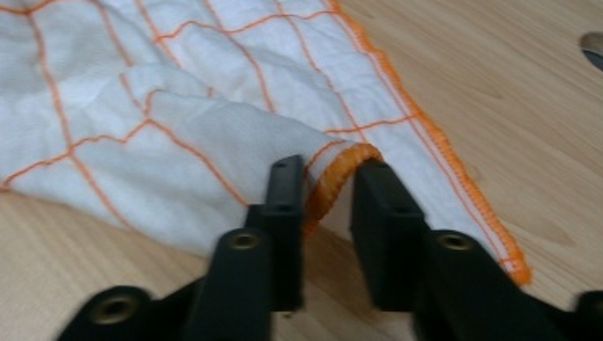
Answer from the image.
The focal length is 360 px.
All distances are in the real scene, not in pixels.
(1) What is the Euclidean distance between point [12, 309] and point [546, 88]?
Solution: 304 mm.
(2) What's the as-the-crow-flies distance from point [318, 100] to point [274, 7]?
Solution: 87 mm.
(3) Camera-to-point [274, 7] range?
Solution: 234 mm.
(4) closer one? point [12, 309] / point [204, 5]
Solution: Point [12, 309].
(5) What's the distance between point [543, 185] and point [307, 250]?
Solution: 134 mm.
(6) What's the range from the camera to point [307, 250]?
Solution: 156 mm.
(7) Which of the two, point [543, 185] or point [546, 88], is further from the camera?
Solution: Point [546, 88].
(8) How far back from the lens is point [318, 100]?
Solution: 190 mm.
